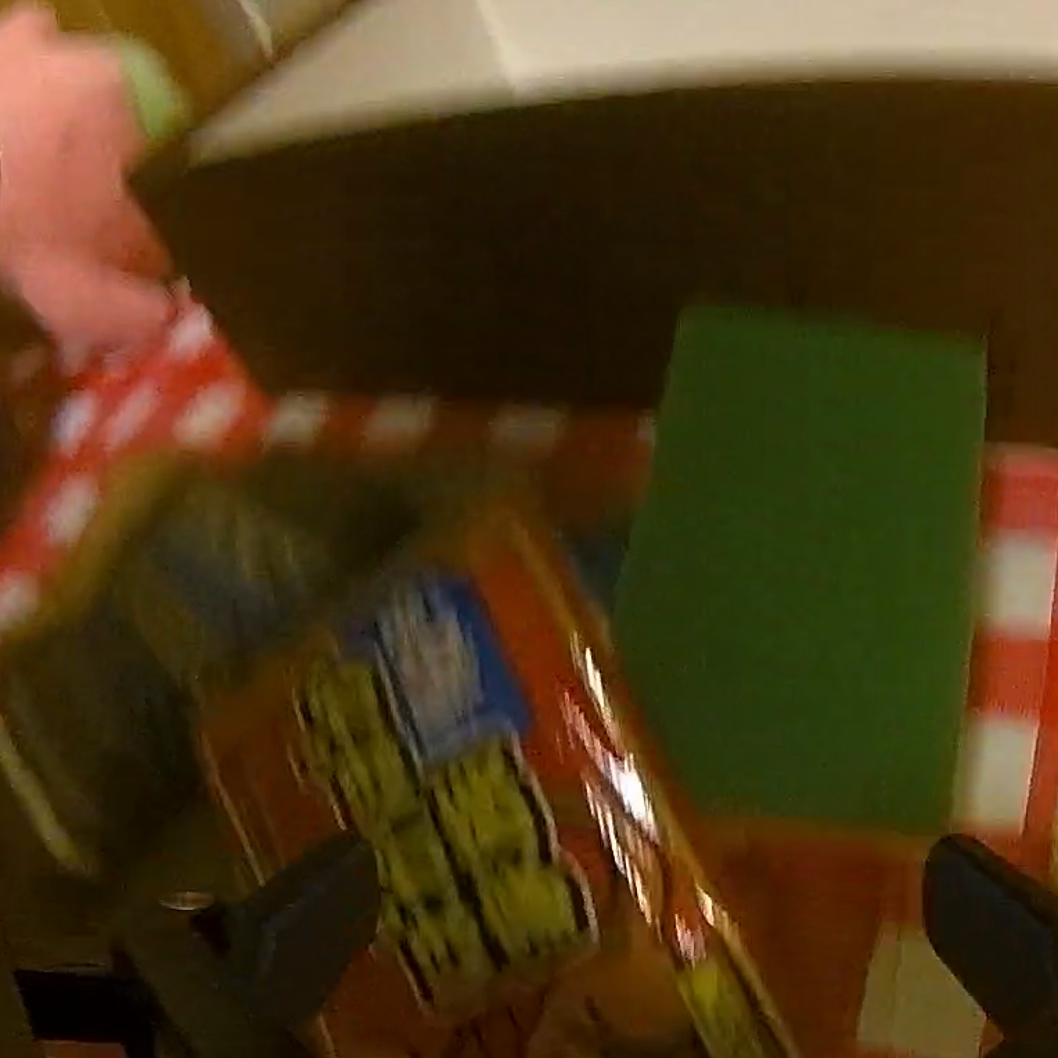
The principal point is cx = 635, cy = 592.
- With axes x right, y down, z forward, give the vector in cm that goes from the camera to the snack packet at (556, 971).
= -1.7, 7.0, 18.6
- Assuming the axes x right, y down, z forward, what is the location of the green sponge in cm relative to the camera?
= 2.8, 0.3, 19.9
